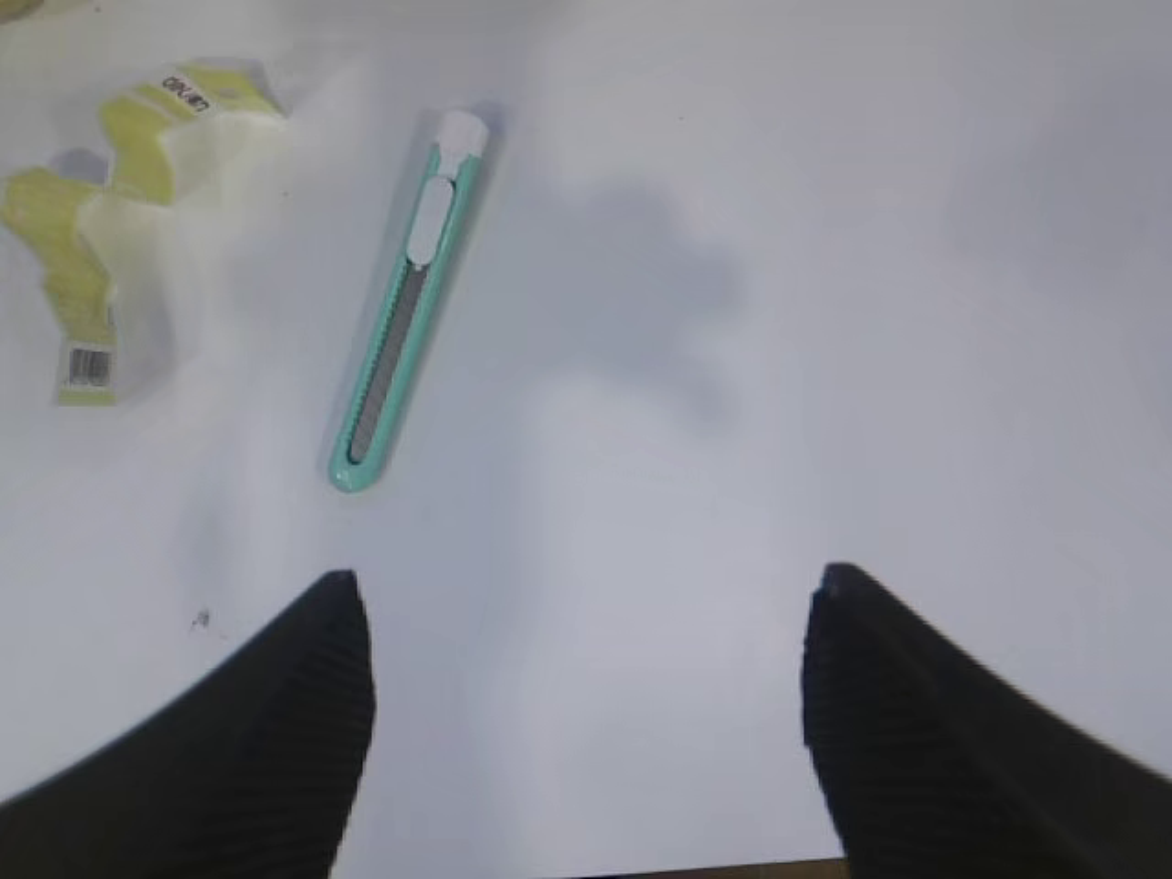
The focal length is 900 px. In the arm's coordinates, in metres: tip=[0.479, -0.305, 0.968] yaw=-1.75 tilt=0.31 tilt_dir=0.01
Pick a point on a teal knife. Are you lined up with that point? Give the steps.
Teal knife: pixel (407, 330)
Spot straight below the gripper: (603, 420)
Gap right in the picture: about -0.062 m
Gap up in the picture: about 0.029 m
Picture right, in the arm's axes = (cos(yaw), sin(yaw)) = (cos(-1.75), sin(-1.75)) = (-0.178, -0.984)
Picture up, in the arm's axes = (-sin(yaw), cos(yaw)) = (0.984, -0.178)
Move = gap right * picture right + gap up * picture up = -0.062 * (-0.178, -0.984) + 0.029 * (0.984, -0.178) = (0.040, 0.056) m
Goal = tip + move = (0.479, -0.305) + (0.040, 0.056) = (0.519, -0.249) m
Length of the move = sqrt(0.040^2 + 0.056^2) = 0.069 m
Lined up (within 0.02 m)? 0.069 >= 0.02, so no
